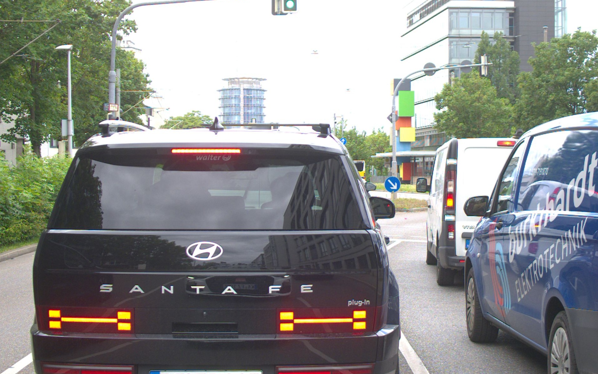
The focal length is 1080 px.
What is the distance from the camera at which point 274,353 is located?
4.93 m

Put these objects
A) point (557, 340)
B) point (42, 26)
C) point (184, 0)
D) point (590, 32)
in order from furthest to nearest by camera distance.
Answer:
point (590, 32)
point (42, 26)
point (184, 0)
point (557, 340)

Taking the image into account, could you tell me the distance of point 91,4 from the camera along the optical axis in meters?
49.6

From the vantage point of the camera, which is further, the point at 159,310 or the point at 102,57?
the point at 102,57

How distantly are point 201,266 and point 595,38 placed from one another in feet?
209

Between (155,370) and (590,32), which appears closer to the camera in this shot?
(155,370)

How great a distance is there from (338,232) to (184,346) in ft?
2.86

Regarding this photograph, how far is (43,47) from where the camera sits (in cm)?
4325

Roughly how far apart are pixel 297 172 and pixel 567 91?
63.7 metres

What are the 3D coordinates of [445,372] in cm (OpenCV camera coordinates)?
(110, 138, 812)

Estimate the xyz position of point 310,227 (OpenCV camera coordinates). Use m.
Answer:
(0.05, 0.19, 4.96)

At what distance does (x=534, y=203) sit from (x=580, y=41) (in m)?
59.9

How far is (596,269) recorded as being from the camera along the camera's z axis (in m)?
5.88

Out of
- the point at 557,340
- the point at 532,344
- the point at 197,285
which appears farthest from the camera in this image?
the point at 532,344

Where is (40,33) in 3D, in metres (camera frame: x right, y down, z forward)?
(-10.64, -6.26, 44.43)

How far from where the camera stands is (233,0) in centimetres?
2836

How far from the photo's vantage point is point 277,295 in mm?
4919

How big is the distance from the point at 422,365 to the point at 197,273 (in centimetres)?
415

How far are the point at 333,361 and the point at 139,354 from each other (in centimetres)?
89

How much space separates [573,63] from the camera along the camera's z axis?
6782 centimetres

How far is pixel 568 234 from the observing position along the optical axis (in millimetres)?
6414

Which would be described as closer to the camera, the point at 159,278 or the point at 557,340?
the point at 159,278

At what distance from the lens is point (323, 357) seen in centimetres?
484
